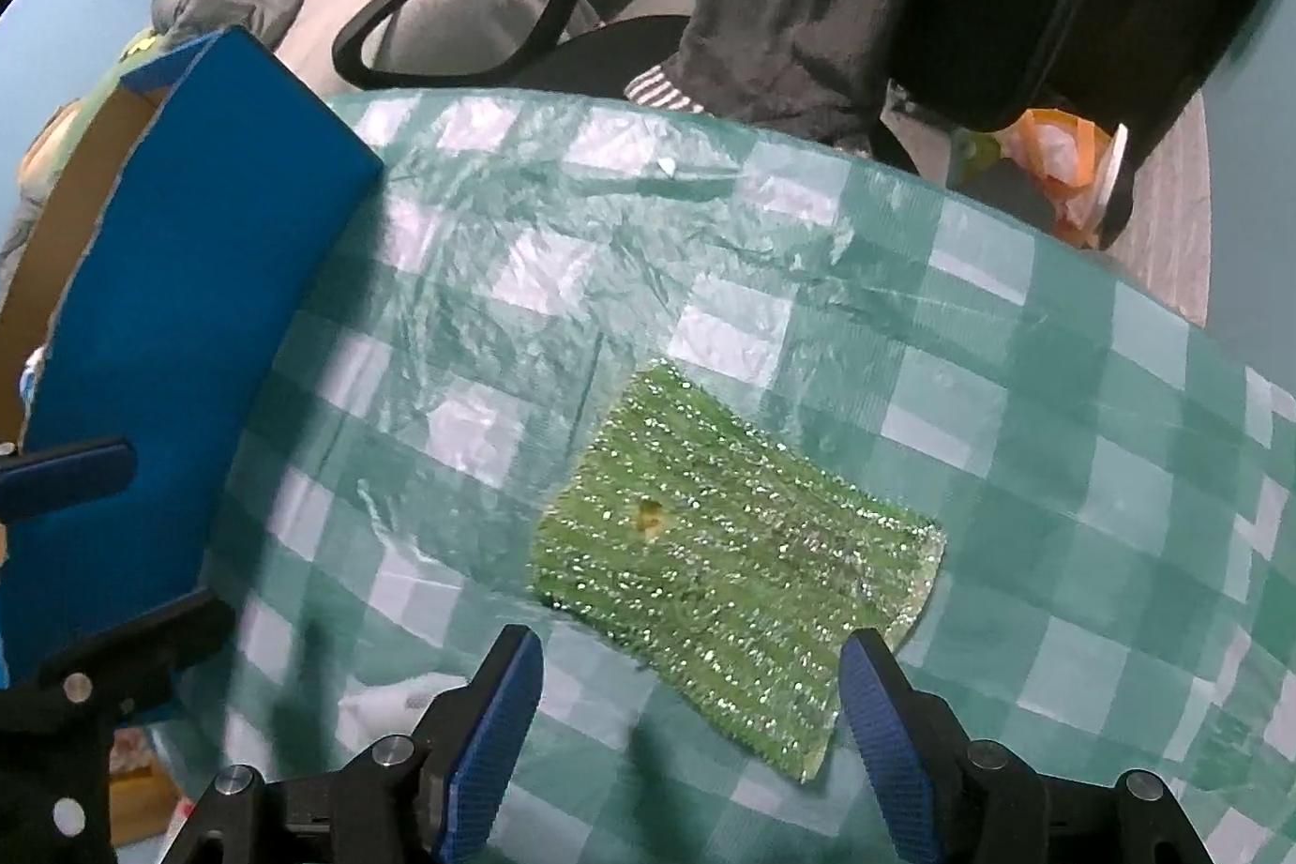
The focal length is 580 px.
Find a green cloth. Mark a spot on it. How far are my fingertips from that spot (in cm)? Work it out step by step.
Where the fingertips would meet: pixel (693, 656), depth ≈ 12.9 cm
Green cloth: pixel (715, 553), depth ≈ 15.8 cm
Ahead = object depth − fingertip depth = 15.8 − 12.9 = 2.9 cm
Right of the fingertips ≈ 0.6 cm
Down from the fingertips ≈ -2.1 cm
Total distance = √(ahead² + right² + down²) = √(2.9² + 0.6² + (-2.1)²) = 3.6 cm
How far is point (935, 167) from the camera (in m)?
0.708
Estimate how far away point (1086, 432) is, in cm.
15.4
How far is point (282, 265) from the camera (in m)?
0.190
